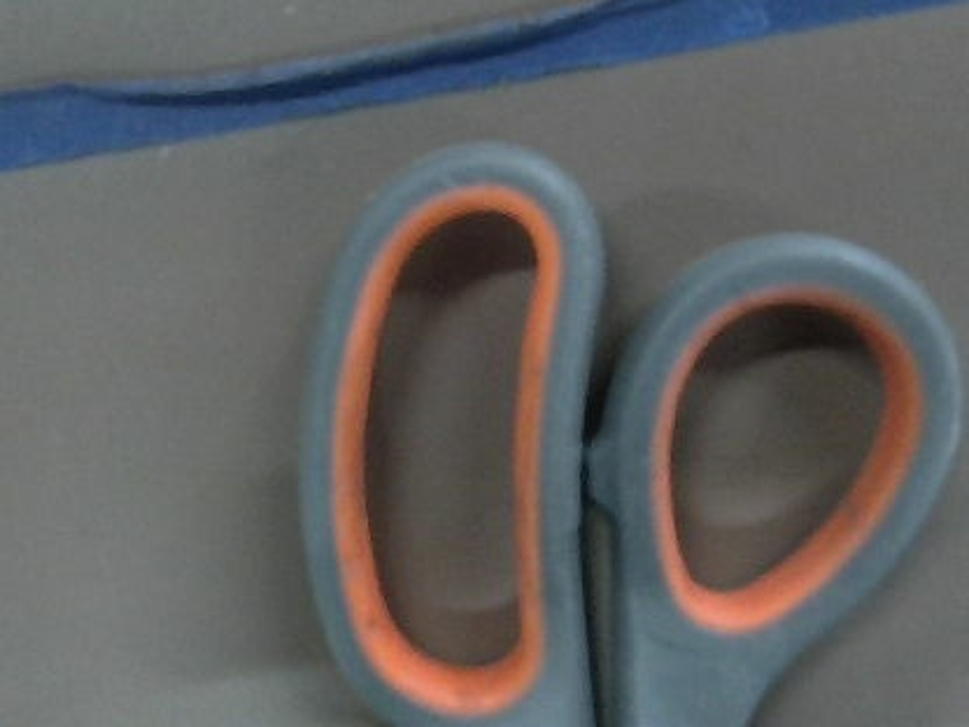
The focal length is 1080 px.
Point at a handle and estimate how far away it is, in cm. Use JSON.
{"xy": [513, 718], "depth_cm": 13.4}
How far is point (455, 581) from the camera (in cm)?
14.2
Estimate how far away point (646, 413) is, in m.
0.131
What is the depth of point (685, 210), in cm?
13.4
